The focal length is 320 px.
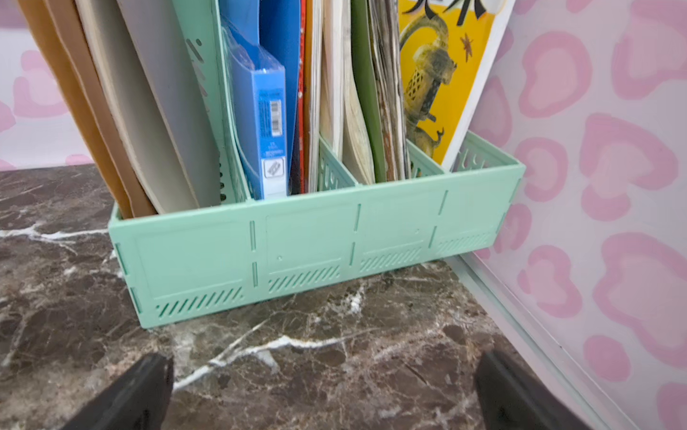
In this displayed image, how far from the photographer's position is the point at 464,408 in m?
0.221

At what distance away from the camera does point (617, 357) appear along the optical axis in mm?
291

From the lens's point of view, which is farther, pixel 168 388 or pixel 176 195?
pixel 176 195

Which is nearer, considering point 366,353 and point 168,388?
point 168,388

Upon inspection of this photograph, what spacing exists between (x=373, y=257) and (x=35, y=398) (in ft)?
0.792

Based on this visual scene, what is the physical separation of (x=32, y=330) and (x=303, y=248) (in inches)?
7.84

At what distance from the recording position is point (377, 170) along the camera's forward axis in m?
0.310

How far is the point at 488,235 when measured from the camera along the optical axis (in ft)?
1.083

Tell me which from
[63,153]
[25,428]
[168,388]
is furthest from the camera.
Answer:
[63,153]

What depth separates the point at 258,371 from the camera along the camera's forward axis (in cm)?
21.9

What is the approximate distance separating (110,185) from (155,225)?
0.111 ft

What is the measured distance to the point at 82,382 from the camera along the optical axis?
0.197 metres

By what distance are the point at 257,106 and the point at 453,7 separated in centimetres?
23.0

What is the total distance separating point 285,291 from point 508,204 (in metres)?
0.218

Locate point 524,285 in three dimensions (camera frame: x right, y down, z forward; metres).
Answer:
(0.189, 0.067, 0.361)

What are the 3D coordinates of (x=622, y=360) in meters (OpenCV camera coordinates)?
(0.225, 0.108, 0.289)

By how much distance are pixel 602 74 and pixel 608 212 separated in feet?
0.342

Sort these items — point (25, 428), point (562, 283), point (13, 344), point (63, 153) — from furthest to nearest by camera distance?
1. point (63, 153)
2. point (562, 283)
3. point (13, 344)
4. point (25, 428)

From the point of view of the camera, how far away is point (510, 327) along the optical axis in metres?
0.272

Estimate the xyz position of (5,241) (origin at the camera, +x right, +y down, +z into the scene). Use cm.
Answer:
(-31.0, 2.3, 27.2)

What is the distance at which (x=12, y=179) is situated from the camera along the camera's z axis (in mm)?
338

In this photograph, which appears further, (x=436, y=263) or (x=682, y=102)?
(x=436, y=263)

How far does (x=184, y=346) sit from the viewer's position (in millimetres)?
224
